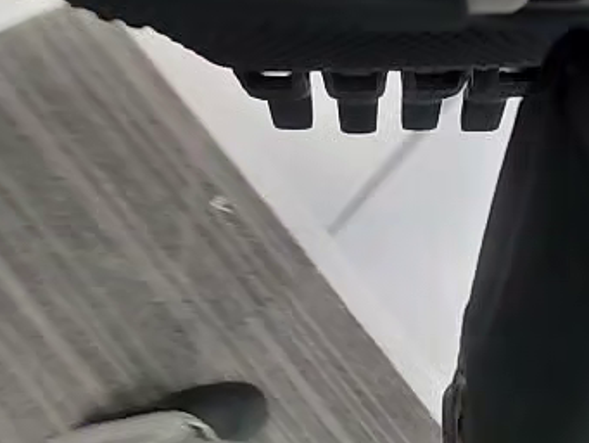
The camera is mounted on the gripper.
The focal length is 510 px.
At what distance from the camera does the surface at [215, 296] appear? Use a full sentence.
The surface at [215, 296] lies at roughly 64.1 cm from the camera.
